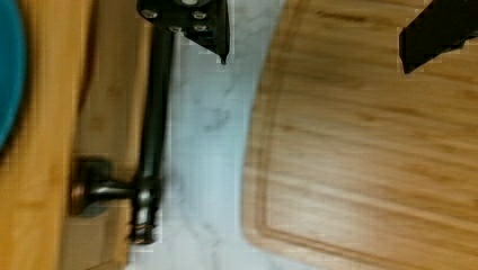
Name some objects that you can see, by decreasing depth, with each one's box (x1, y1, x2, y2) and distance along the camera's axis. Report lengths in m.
- wooden cutting board: [242, 0, 478, 270], 0.341 m
- black metal drawer handle: [70, 29, 174, 244], 0.283 m
- wooden drawer: [0, 0, 151, 270], 0.277 m
- teal bowl: [0, 0, 26, 150], 0.254 m

